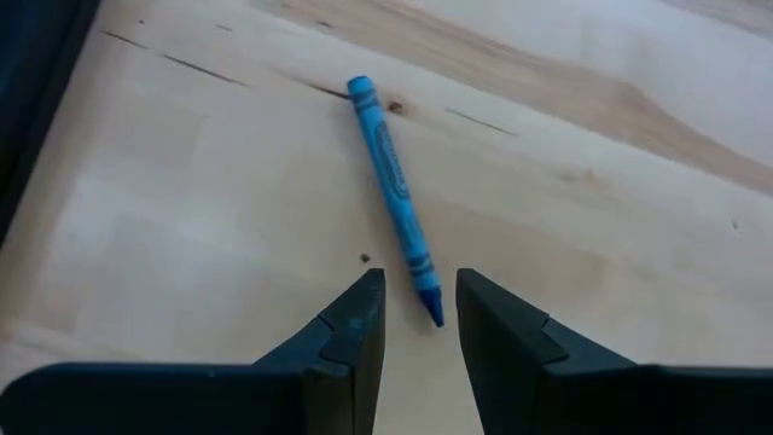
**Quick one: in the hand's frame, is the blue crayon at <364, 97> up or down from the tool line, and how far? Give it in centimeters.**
It's 4.9 cm up.

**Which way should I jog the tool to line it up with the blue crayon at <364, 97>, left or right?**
Easy: left.

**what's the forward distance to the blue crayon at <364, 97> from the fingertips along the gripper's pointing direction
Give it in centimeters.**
Estimated 4.6 cm.

